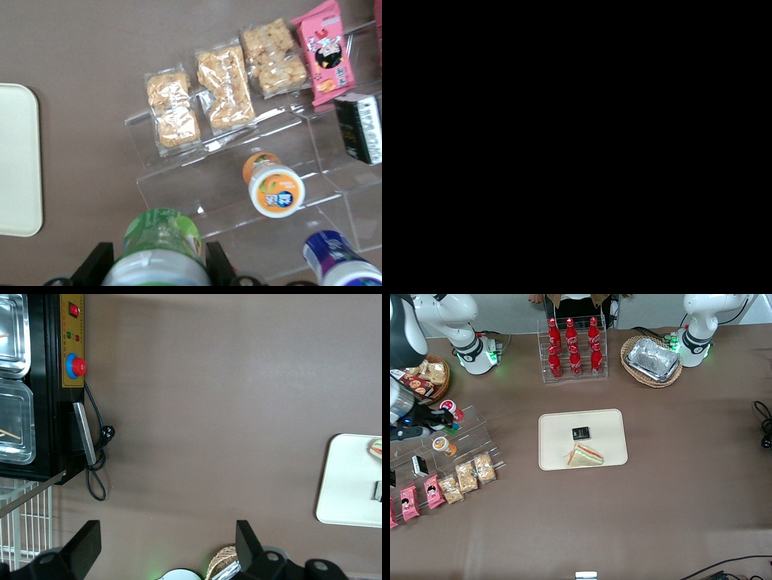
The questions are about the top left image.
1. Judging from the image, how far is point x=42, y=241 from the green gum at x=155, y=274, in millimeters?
approximately 495 mm
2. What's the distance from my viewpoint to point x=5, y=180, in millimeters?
approximately 497 mm
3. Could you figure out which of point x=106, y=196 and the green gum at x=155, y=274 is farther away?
point x=106, y=196
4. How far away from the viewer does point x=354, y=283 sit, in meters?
approximately 0.252 m
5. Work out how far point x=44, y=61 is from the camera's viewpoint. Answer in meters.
approximately 0.464 m
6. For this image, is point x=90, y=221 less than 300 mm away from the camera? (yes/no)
no
